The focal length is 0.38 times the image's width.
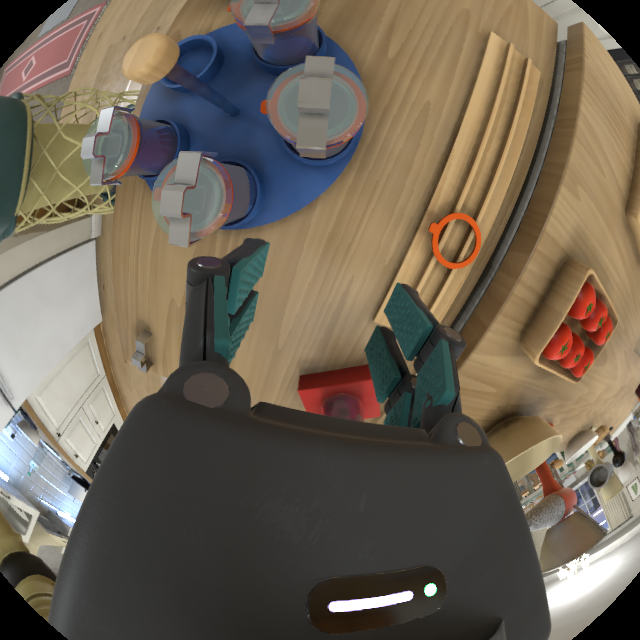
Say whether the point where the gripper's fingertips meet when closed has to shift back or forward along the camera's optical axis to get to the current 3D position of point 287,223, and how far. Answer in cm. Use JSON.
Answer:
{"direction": "forward", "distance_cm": 9.6}

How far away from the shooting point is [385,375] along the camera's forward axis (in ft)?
0.387

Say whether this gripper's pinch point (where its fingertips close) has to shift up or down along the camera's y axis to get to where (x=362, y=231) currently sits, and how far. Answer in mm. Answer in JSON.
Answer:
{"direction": "up", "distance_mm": 83}

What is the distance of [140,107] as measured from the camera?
14.5 centimetres

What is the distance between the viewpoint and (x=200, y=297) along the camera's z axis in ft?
0.219

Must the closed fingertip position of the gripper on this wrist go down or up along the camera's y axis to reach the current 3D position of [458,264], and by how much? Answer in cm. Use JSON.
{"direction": "up", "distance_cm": 5.3}

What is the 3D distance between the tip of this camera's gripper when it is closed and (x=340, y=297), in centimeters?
13.8

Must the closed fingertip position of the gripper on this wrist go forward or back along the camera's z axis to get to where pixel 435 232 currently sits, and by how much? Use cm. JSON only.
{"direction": "forward", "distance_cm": 7.5}

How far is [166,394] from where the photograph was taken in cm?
3.3

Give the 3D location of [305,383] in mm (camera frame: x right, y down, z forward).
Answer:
(-18, 81, 305)

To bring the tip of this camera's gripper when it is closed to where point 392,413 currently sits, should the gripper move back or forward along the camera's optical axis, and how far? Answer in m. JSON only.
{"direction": "back", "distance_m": 0.027}

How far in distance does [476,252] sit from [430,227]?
61mm

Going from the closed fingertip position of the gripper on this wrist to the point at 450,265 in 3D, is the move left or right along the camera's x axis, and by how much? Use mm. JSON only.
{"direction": "right", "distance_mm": 131}

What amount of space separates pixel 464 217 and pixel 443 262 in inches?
2.01

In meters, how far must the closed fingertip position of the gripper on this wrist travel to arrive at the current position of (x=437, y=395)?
0.078

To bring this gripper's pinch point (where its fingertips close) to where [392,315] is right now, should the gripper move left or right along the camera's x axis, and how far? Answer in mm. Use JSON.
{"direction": "right", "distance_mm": 38}

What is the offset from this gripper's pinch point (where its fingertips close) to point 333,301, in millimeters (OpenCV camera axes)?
(14, -16, 138)

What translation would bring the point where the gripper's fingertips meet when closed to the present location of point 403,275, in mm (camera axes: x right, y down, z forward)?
(85, -42, 112)

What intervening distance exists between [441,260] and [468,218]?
0.052m

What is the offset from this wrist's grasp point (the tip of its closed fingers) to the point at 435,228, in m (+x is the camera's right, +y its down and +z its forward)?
(0.108, -0.082, 0.074)
